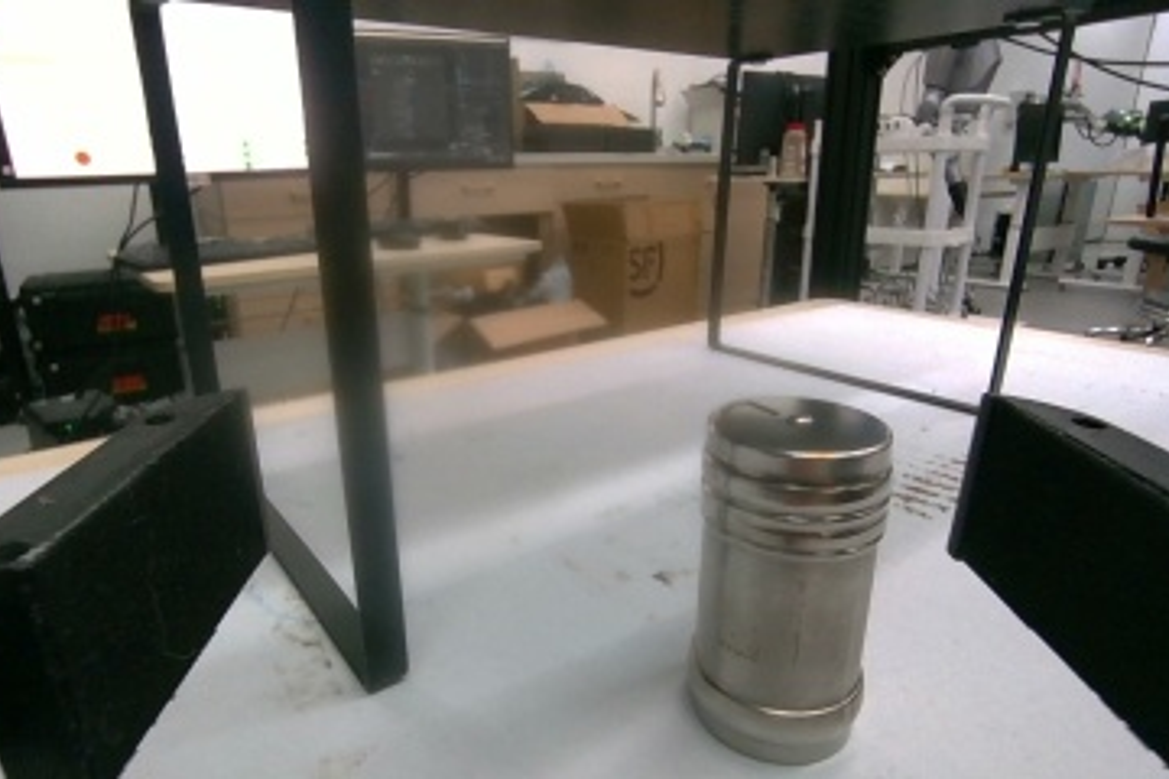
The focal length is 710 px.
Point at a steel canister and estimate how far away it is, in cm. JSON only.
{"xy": [797, 449], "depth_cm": 14.6}
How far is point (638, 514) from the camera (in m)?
0.29
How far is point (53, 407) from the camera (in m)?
1.42
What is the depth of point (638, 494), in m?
0.30
